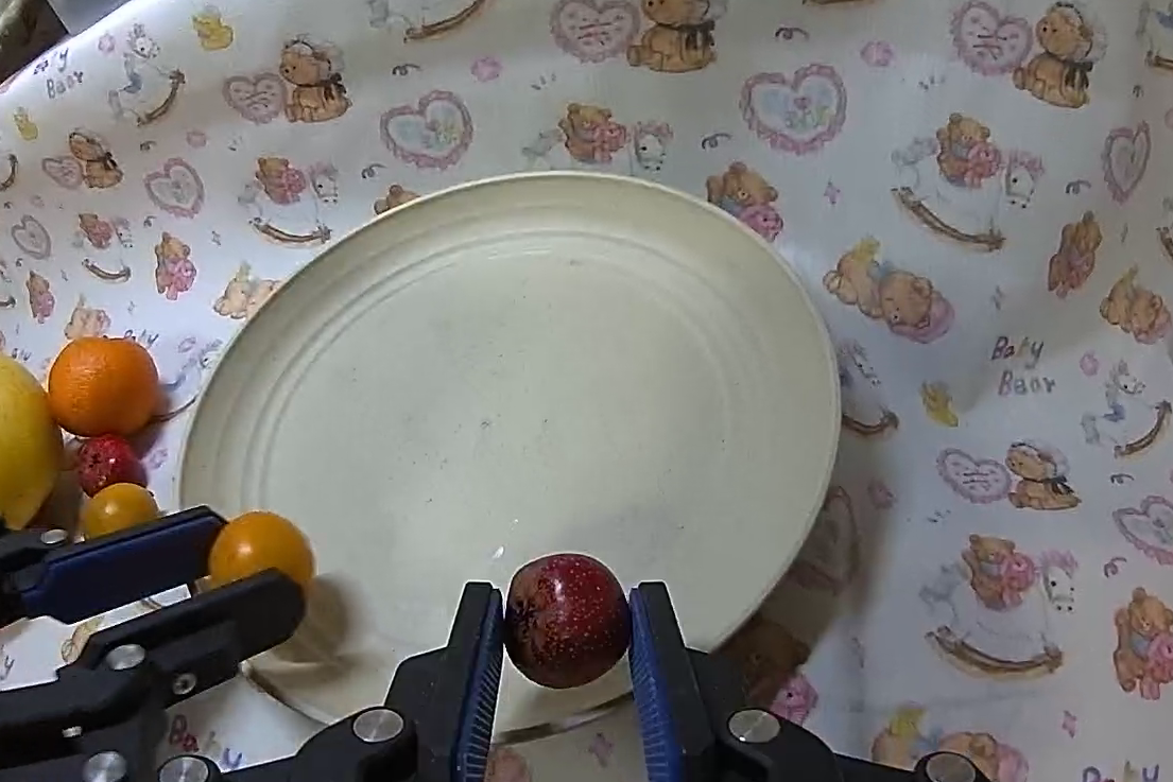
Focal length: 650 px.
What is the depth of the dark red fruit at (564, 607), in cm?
12.0
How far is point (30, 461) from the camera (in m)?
0.18
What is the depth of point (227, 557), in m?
0.14
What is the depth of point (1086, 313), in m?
0.18
